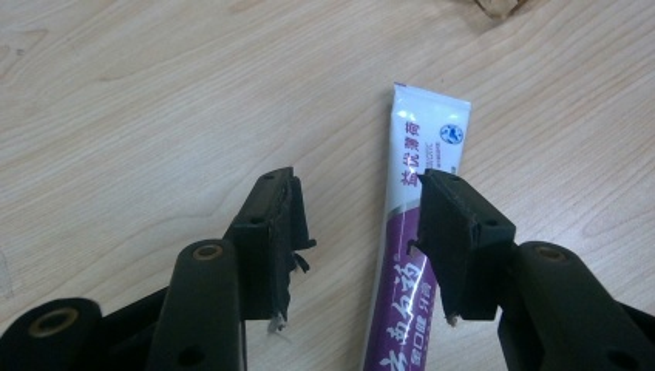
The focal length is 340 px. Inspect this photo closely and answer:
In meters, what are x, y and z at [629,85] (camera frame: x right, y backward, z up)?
(0.178, -0.196, 0.059)

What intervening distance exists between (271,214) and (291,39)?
16.1 centimetres

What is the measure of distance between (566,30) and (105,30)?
0.29m

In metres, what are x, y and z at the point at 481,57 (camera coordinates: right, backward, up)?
(0.093, -0.202, 0.077)

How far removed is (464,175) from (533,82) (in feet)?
0.24

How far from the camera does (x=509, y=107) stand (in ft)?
0.64

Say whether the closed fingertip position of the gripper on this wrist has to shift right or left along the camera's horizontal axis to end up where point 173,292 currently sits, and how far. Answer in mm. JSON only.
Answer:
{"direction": "left", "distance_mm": 38}

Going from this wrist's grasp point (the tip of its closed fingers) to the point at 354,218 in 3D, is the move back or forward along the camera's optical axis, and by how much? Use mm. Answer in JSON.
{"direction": "forward", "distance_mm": 77}

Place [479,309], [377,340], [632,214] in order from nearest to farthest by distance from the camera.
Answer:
1. [479,309]
2. [377,340]
3. [632,214]

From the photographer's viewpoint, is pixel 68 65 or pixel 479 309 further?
pixel 68 65

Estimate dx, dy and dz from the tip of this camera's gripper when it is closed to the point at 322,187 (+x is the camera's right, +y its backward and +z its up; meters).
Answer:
(-0.013, -0.081, 0.001)

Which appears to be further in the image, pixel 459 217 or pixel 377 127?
pixel 377 127

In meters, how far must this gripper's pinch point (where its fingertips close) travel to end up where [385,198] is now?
0.07

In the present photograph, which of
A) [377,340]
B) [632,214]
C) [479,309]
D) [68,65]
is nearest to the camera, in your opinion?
[479,309]

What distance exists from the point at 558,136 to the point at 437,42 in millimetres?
90

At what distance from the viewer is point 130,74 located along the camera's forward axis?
0.682 ft

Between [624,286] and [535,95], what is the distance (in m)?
0.12

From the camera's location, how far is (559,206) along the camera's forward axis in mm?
186

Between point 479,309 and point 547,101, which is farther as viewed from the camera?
point 547,101

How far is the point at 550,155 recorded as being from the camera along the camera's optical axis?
191 mm

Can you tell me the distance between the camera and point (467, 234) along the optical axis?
0.07m

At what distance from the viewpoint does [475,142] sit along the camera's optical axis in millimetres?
193

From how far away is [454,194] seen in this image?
0.09 metres

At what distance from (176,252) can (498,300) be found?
168mm

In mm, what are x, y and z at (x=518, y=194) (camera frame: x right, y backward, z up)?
(107, -188, -5)

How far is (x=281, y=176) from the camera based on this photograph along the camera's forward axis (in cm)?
10.2

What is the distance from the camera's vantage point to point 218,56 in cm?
20.8
